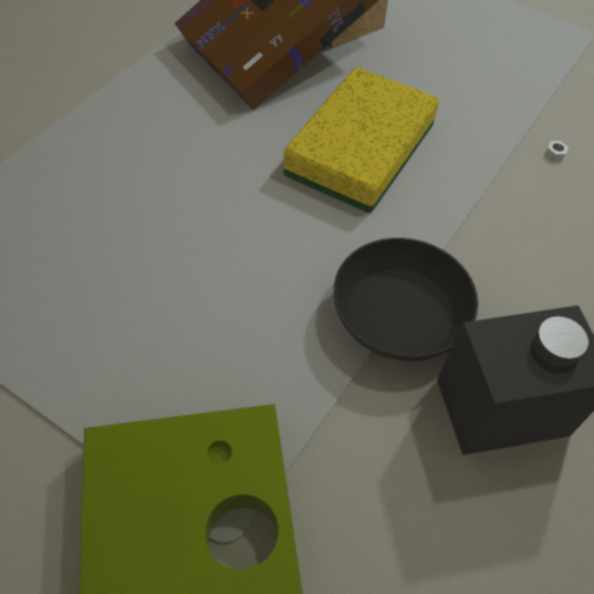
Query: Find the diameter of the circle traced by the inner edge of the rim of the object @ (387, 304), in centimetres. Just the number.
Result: 7.9
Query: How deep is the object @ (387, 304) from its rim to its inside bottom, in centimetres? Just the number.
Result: 1.8
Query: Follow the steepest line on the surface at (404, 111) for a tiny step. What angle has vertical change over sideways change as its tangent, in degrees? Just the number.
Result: 0
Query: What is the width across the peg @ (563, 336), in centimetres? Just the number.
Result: 2.3
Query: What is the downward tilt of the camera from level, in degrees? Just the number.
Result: 55
